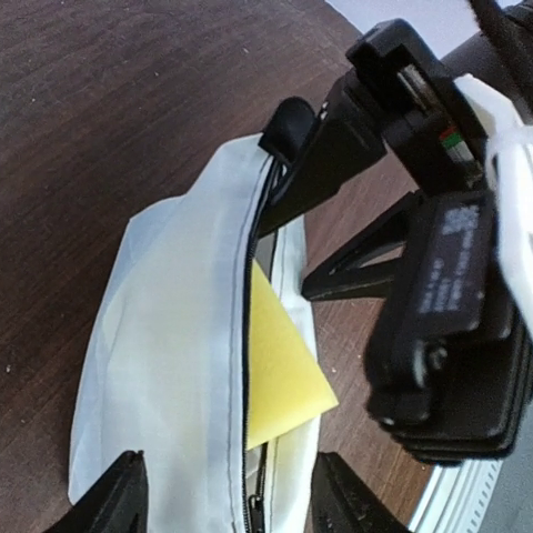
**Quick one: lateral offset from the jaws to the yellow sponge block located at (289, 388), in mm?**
I'd say 23 mm right.

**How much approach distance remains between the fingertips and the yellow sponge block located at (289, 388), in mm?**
About 49 mm along the axis.

